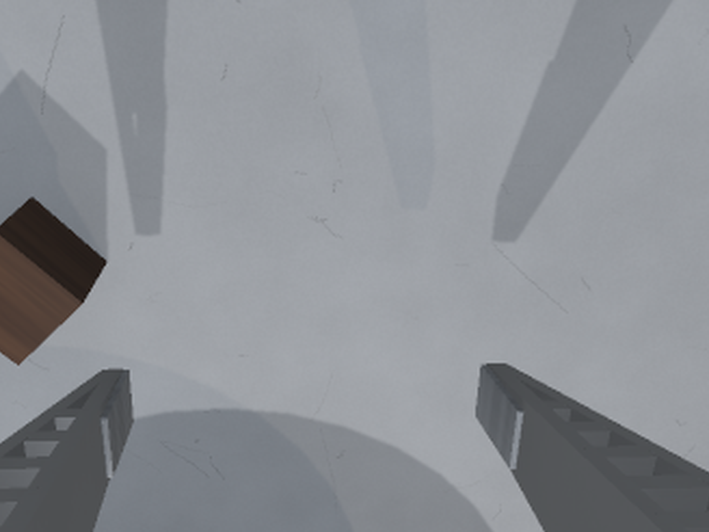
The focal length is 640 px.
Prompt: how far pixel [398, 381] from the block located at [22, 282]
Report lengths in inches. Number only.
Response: 4.0

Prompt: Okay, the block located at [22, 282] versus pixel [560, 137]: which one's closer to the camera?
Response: block located at [22, 282]

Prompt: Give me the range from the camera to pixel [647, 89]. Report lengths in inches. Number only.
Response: 6.2

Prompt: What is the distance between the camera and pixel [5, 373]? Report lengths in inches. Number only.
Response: 6.5

